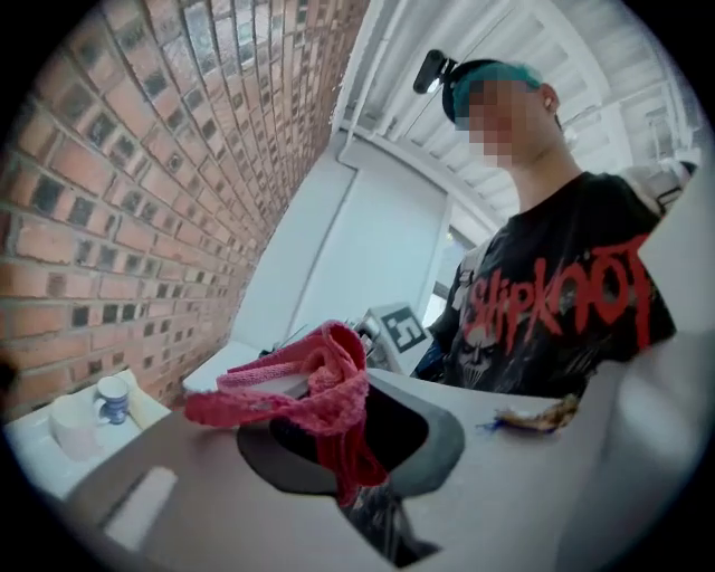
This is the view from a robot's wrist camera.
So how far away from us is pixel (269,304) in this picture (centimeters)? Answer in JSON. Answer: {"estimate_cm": 107}
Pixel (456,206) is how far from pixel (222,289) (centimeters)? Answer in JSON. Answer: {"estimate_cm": 218}
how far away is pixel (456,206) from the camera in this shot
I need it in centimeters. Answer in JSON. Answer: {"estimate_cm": 164}
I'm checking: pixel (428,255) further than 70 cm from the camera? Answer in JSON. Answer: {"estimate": true}
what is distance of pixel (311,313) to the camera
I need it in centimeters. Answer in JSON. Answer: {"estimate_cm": 115}
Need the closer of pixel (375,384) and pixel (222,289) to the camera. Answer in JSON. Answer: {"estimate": "pixel (375,384)"}
